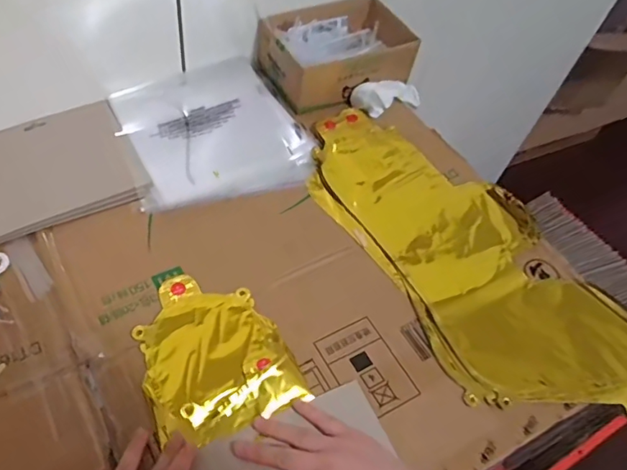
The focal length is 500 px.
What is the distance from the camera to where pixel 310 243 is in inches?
22.49

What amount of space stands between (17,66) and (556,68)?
3.782ft

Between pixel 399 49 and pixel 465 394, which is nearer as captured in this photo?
pixel 465 394

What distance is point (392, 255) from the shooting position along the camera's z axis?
1.883 ft

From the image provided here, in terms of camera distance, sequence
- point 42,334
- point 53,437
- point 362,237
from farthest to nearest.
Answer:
point 362,237, point 42,334, point 53,437

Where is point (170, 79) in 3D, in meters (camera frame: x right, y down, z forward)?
(-0.200, -0.216, 0.693)

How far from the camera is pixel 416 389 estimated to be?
493 millimetres

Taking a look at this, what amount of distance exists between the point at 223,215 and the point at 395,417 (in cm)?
27.3

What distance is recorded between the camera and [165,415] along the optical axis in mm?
431

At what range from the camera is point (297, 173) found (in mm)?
605

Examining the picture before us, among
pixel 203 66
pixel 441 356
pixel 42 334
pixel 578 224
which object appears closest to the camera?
pixel 42 334

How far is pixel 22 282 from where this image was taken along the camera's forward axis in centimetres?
48.1

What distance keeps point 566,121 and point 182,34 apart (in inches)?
48.44

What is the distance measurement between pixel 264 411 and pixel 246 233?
193mm

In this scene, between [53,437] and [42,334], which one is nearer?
[53,437]

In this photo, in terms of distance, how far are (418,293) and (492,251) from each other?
10.8 centimetres

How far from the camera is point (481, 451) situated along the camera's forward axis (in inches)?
18.54

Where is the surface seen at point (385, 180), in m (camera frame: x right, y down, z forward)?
(0.084, -0.066, 0.639)

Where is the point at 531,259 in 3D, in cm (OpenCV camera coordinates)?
(24.5, 2.9, 61.4)

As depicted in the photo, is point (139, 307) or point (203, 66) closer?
point (139, 307)

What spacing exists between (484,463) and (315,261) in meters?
0.248

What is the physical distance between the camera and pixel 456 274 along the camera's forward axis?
0.569 meters

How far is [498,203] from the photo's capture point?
0.652 m
